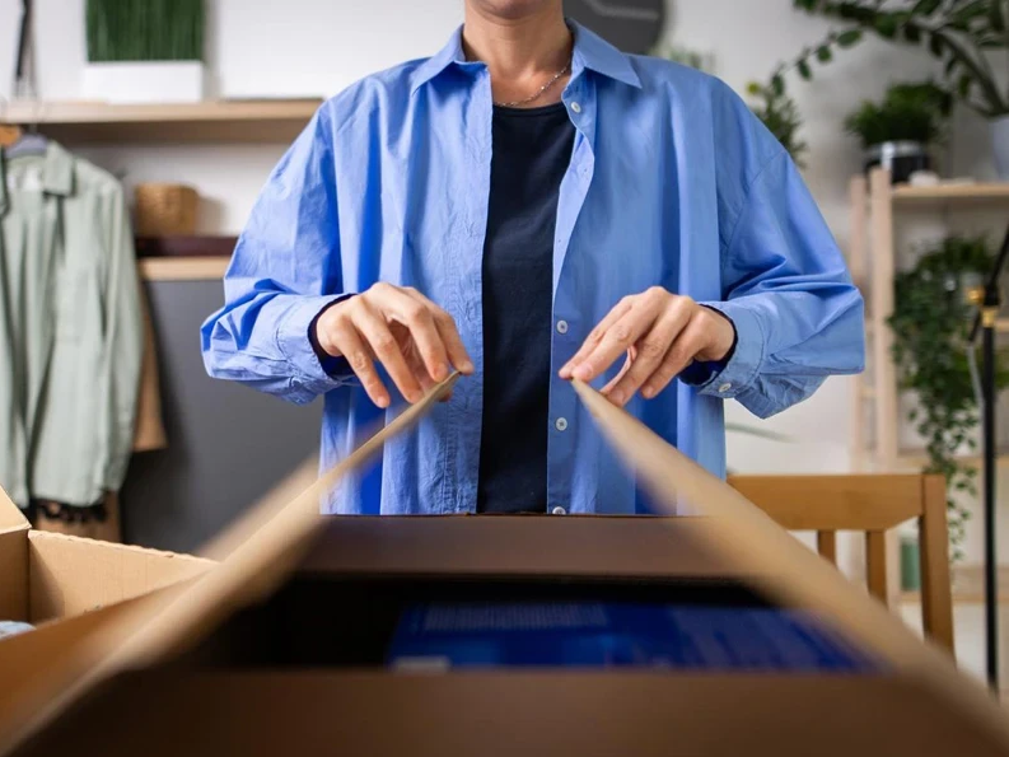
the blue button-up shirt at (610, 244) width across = 24.1 inches
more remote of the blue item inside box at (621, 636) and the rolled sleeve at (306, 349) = The rolled sleeve
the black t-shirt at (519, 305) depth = 42.0 inches
